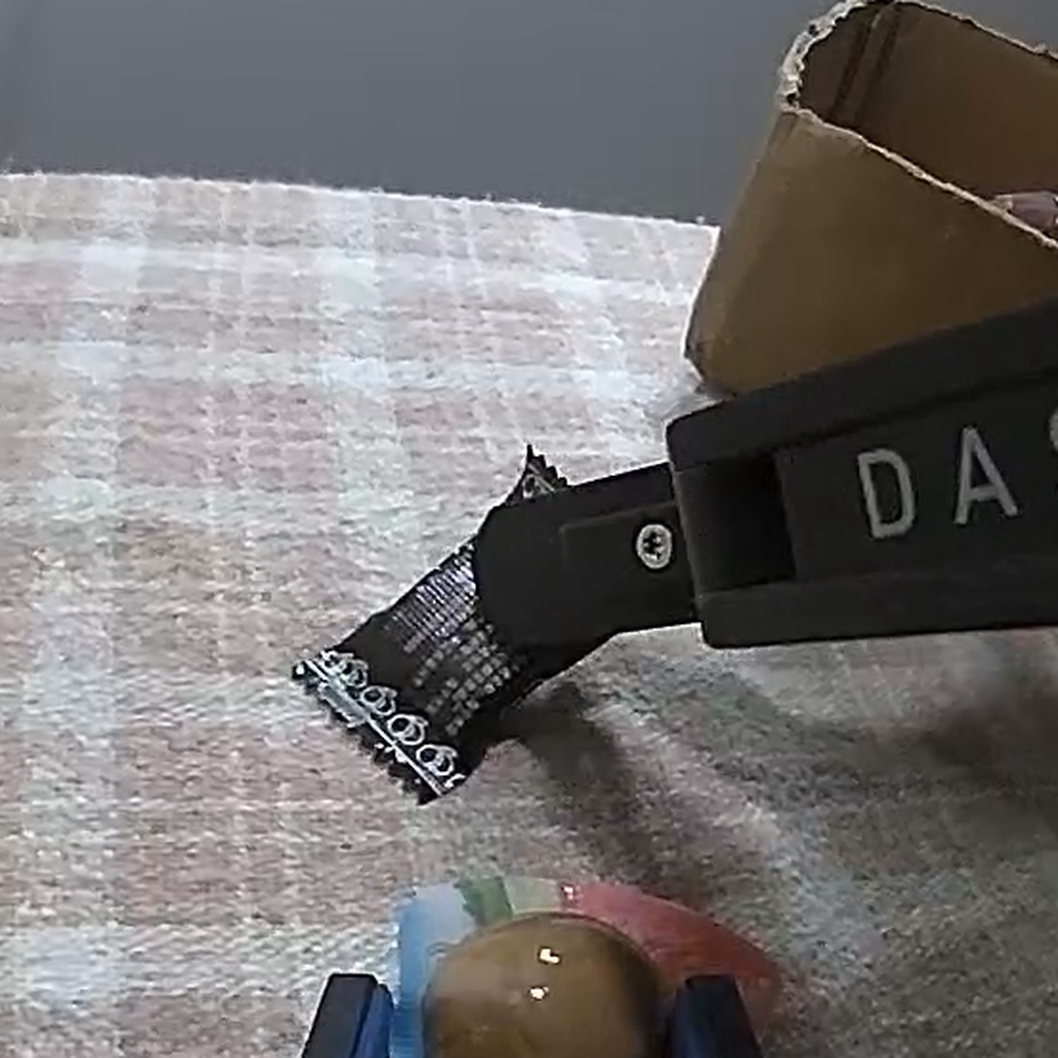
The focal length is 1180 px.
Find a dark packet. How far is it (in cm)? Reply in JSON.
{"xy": [421, 682], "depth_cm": 16.0}
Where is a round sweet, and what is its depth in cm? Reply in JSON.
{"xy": [549, 1018], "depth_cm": 11.5}
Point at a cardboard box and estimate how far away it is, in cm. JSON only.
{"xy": [866, 233], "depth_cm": 18.7}
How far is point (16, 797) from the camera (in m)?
0.137
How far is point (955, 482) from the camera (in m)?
0.064
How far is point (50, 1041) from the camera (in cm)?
11.8
